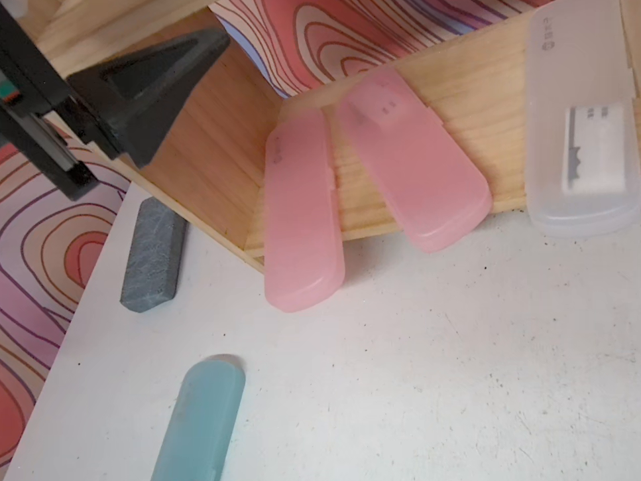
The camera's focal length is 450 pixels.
- Report the depth value at the surface at [314, 61].
- 663 millimetres
- Which has the lower depth value, the surface at [520, 351] or the surface at [270, 287]?
- the surface at [520, 351]
- The slanted pink case located at [410, 159] is how far from the straight pink case located at [302, 209]?
- 114 millimetres
- What depth would a depth sensor at the camera report for the slanted pink case located at [410, 159]?
- 384 millimetres
- Kindly provide the distance between the surface at [59, 260] and the surface at [520, 351].
- 728 millimetres
- Give me the range from the camera to the surface at [330, 332].
- 454 millimetres
- Which sits in front relative to the camera, the straight pink case located at [302, 209] or the surface at [546, 243]?
- the surface at [546, 243]
